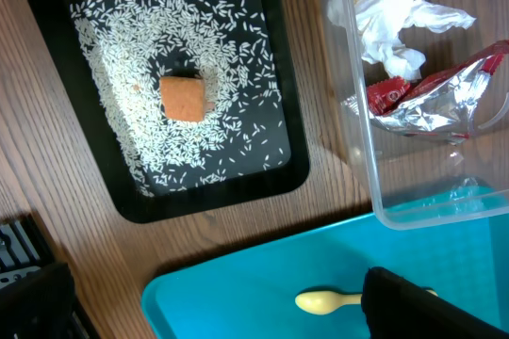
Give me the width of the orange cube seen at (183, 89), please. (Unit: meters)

about 0.037 meters

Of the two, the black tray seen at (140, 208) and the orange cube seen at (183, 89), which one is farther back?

the black tray

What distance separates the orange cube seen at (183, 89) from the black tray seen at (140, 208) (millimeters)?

about 130 millimeters

